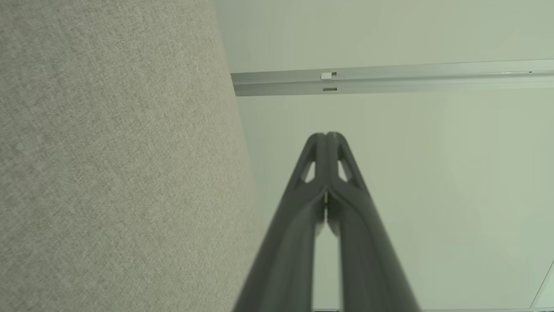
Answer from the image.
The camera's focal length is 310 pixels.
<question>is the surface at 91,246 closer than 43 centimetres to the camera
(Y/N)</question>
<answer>Y</answer>
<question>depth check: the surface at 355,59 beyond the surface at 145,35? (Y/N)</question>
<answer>Y</answer>
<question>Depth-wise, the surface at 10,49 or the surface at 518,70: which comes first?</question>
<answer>The surface at 10,49 is the nearer one.</answer>
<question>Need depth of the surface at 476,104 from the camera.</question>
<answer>Estimated at 70.3 centimetres.</answer>
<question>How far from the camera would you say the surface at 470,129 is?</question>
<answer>74.5 centimetres, roughly.</answer>
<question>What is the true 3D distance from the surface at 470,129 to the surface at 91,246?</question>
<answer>Straight line: 83.0 centimetres.</answer>
